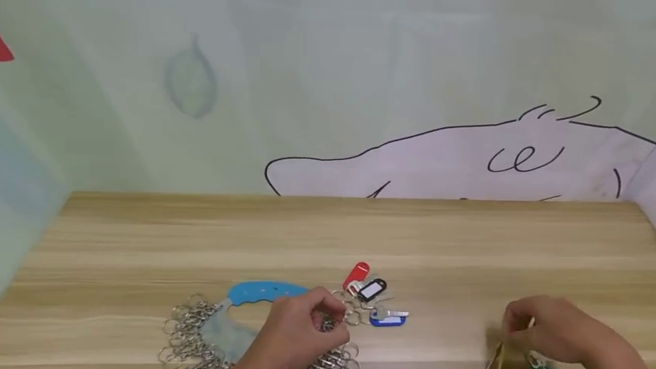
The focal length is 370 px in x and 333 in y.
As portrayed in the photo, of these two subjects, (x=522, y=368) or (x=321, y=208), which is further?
(x=321, y=208)

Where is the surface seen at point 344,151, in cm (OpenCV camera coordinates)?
(2.5, -5.4, 56.3)

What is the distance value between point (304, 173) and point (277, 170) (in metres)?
0.04

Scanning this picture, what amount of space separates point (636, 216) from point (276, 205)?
2.052 feet

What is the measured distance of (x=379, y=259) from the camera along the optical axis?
559 mm

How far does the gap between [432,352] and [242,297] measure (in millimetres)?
262

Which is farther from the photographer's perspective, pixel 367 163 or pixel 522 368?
pixel 367 163

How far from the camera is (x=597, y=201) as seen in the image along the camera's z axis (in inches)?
25.47

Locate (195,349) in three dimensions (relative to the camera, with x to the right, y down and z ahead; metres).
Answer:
(-0.163, 0.225, 0.452)

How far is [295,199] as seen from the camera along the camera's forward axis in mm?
629

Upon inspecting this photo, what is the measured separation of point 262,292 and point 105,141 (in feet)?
1.06

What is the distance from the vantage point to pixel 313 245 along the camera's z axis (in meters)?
0.57

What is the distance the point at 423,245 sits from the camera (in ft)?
1.89

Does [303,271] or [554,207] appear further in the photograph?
[554,207]

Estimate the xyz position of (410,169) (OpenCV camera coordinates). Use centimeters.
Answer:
(13.2, -2.7, 59.5)

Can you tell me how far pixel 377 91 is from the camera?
1.547ft

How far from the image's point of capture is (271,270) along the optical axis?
53.3 cm

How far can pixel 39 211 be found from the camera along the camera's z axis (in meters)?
0.58

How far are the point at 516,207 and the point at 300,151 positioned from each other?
0.39m

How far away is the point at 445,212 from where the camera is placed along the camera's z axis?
0.62 m

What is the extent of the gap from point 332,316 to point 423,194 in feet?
0.98
